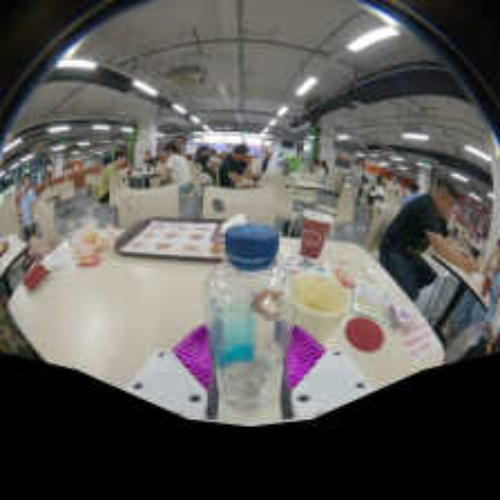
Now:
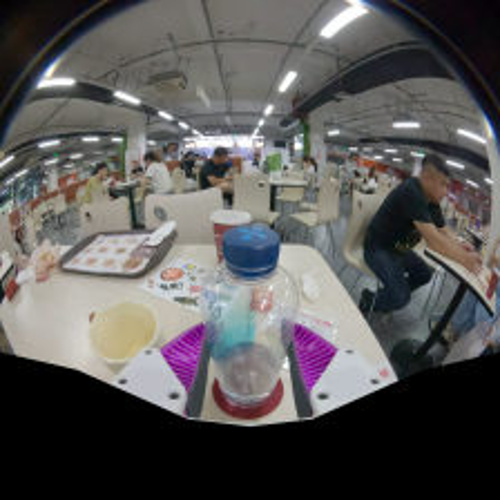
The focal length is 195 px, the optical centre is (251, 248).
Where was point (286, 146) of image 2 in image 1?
[294, 146]
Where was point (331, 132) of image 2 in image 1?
[340, 137]
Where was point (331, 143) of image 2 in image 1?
[339, 148]
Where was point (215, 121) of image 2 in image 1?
[225, 117]
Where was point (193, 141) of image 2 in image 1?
[201, 136]
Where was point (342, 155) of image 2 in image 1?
[349, 159]
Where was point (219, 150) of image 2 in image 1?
[240, 148]
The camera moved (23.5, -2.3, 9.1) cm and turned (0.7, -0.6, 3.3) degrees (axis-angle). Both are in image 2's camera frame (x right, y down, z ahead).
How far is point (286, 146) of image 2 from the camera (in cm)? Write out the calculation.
Match in image 1: (294, 146)
Lens distortion: too large to triangulate
Estimated depth ~ 685.8 cm
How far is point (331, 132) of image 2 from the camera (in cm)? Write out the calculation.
Match in image 1: (340, 137)
Lens distortion: too large to triangulate
Estimated depth ~ 609.2 cm
